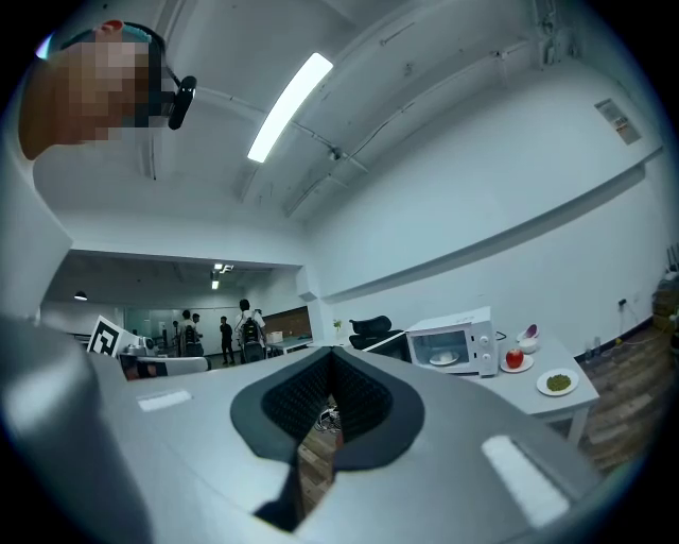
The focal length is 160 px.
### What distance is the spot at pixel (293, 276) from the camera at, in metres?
3.74 meters

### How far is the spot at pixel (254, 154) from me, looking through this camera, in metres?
1.36 meters

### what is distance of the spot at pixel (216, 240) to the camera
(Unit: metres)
2.02 meters

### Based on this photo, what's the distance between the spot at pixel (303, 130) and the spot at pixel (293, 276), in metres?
2.97 meters

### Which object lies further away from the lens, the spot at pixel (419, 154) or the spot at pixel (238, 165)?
the spot at pixel (238, 165)

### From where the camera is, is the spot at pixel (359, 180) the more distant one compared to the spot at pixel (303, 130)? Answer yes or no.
yes

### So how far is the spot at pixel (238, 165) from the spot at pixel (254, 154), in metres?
0.89 meters

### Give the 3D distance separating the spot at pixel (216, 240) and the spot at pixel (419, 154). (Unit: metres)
2.98 meters

